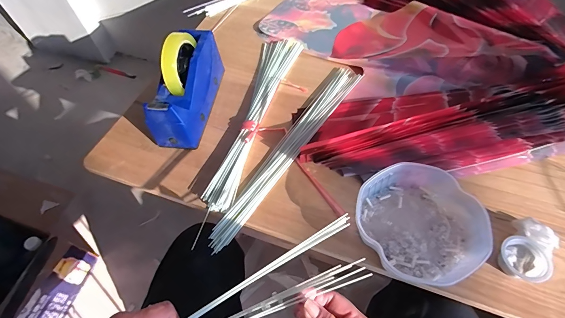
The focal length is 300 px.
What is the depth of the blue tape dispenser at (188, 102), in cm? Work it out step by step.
Edge pixels: (202, 30), (165, 147)
Physical span: about 21.0 cm
Span in pixels = sqrt((202 - 165)^2 + (147 - 30)^2) = 123 px
Distance = focal length * physical span / span in pixels = 300 * 21.0 / 123 = 51.2 cm
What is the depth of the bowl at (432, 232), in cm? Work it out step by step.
Edge pixels: (356, 224), (490, 224)
Physical span: about 18.0 cm
Span in pixels = 490 - 356 = 134 px
Distance = focal length * physical span / span in pixels = 300 * 18.0 / 134 = 40.3 cm
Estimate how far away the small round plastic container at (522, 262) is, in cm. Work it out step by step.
Edge pixels: (497, 262), (553, 262)
Physical span: about 7.0 cm
Span in pixels = 553 - 497 = 56 px
Distance = focal length * physical span / span in pixels = 300 * 7.0 / 56 = 37.5 cm
